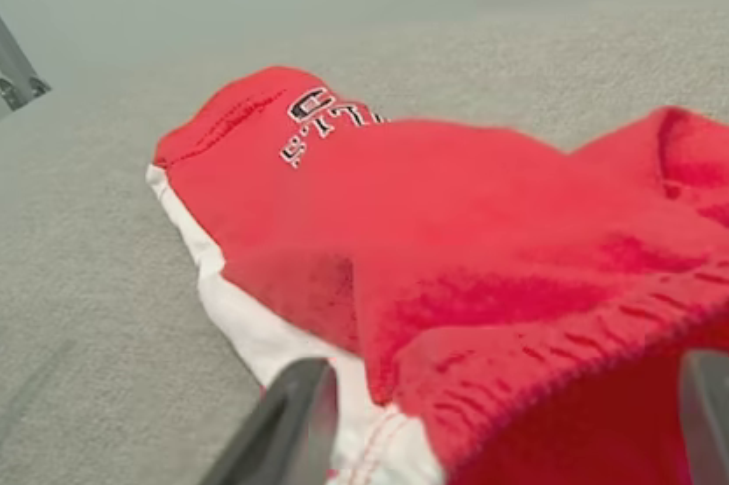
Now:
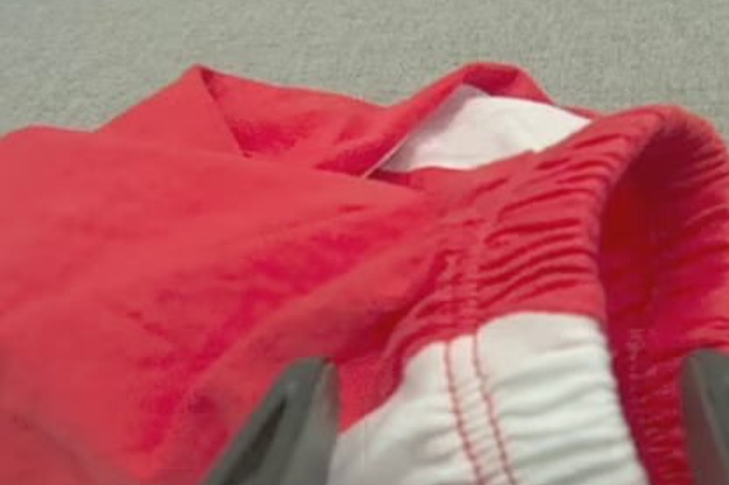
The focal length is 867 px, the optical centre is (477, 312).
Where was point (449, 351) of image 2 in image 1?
moved
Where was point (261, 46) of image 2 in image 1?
out of view
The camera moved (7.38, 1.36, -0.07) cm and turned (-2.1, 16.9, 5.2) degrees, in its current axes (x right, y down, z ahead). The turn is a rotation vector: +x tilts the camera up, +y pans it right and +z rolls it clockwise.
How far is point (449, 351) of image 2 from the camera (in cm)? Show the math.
Same point in image 1: it moved, so can't triangulate
Depth ≈ 10.0 cm
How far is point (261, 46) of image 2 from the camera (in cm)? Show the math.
Same point in image 1: out of view, so can't triangulate
Depth ≈ 29.4 cm
